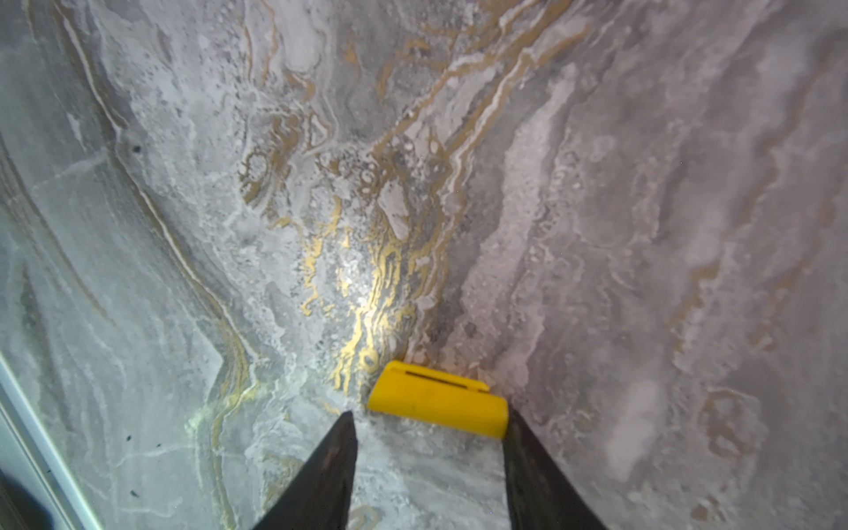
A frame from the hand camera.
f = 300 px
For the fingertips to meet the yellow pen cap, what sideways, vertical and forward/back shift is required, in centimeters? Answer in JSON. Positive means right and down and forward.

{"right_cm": 0.4, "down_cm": -1.1, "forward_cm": 0.0}

